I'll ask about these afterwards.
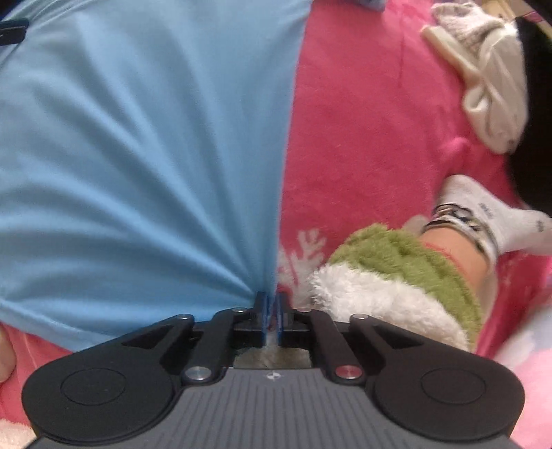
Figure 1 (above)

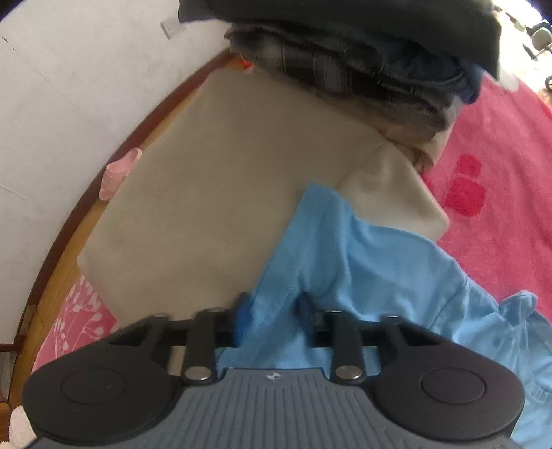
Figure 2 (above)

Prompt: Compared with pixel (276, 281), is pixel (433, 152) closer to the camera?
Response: nope

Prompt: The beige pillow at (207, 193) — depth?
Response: Estimated at 137 millimetres.

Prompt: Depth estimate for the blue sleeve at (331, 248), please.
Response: That's 117 millimetres.

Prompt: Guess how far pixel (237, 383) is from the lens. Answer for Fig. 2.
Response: 54 millimetres, roughly.

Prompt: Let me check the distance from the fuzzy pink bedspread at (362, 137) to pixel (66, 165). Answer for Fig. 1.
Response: The distance is about 166 millimetres.

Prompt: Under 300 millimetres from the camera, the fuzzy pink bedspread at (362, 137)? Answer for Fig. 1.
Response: yep

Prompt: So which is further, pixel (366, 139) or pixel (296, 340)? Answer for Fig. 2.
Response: Pixel (366, 139) is further away.

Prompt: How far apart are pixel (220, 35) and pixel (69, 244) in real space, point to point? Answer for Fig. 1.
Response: My estimate is 135 millimetres.

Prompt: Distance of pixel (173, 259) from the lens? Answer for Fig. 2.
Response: It's roughly 128 millimetres from the lens.

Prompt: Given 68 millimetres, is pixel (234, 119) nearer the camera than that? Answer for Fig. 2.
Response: nope

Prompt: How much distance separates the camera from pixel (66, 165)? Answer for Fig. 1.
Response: Close to 87 millimetres.

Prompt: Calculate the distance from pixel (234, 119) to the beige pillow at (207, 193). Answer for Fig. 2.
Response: I get 52 millimetres.

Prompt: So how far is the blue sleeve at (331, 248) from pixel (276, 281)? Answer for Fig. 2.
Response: Approximately 30 millimetres.

